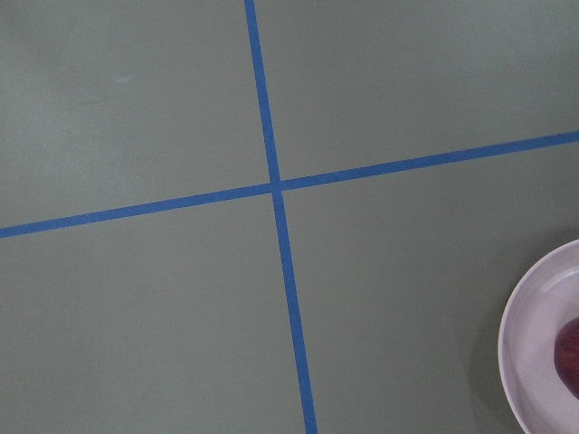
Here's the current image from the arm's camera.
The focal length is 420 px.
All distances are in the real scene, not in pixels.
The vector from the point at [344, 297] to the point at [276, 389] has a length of 10.1 centimeters.
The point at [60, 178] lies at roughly 42.5 centimeters from the camera.
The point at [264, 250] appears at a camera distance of 39.4 centimeters.
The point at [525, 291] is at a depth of 34.7 centimeters.
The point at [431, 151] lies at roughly 39.5 centimeters from the camera.
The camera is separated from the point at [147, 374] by 38.5 centimeters.
